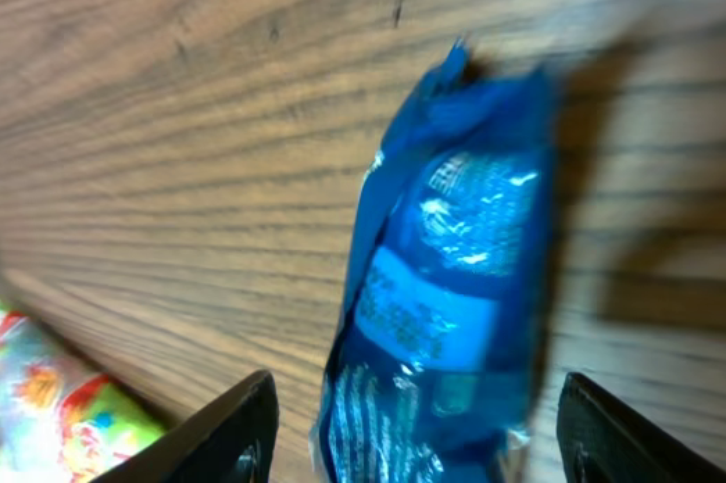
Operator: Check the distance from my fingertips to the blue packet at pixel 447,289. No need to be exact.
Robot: Looks like 25 millimetres.
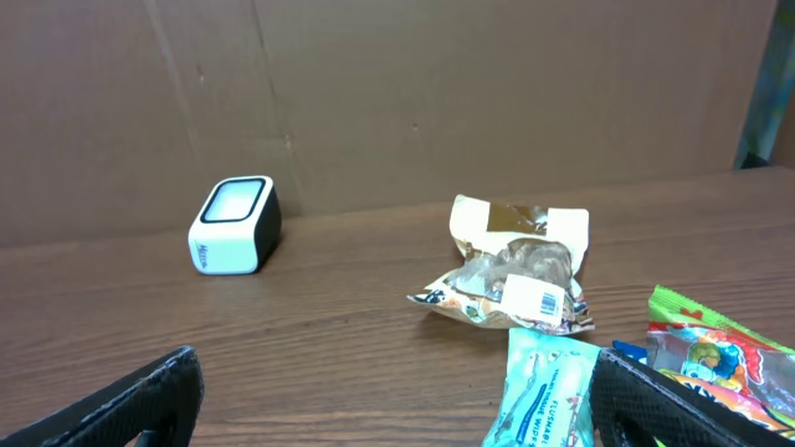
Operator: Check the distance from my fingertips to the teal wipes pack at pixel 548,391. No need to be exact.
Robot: Looks like 202 millimetres.
